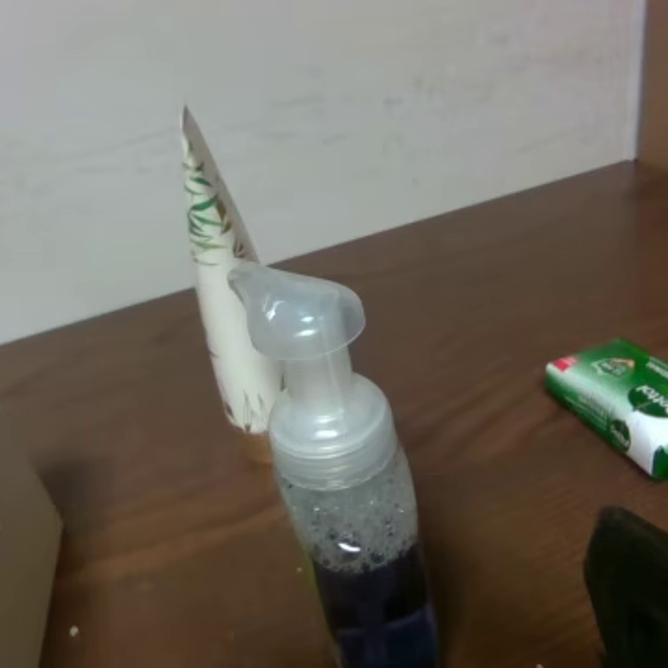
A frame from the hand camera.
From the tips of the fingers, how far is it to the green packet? about 0.277 metres
